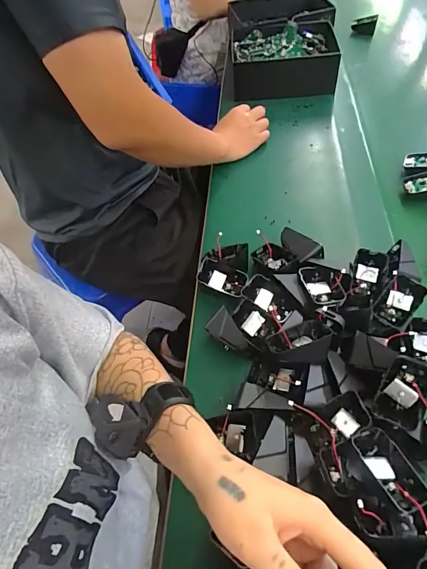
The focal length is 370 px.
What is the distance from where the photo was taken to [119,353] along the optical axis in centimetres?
38.8

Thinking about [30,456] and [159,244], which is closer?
[30,456]

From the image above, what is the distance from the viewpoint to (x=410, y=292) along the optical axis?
48.6 cm

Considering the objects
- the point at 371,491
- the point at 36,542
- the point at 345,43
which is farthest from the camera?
the point at 345,43

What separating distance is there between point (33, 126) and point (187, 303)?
0.396m

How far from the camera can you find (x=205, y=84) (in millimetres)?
1354

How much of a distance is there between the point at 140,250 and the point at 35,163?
215 mm

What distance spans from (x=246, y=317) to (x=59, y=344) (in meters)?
0.245

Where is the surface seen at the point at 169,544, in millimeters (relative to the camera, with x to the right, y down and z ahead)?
(-48, 283, 406)

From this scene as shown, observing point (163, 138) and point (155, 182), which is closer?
point (163, 138)

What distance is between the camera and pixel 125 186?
0.666m

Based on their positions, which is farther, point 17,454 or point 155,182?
point 155,182

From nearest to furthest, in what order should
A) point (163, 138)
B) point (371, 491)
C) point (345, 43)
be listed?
point (371, 491), point (163, 138), point (345, 43)

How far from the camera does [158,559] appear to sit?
1.314 ft

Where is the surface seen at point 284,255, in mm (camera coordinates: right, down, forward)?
(105, -43, 547)

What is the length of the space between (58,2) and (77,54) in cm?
5.4

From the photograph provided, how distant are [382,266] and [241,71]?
0.630 m

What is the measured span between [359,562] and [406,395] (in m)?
0.202

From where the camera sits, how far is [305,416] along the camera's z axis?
0.419 meters

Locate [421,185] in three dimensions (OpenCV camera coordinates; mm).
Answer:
(351, -167, 629)

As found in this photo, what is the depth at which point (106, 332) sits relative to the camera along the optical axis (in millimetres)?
399

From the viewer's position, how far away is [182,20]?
125.9 cm

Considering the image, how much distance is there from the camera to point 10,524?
212mm
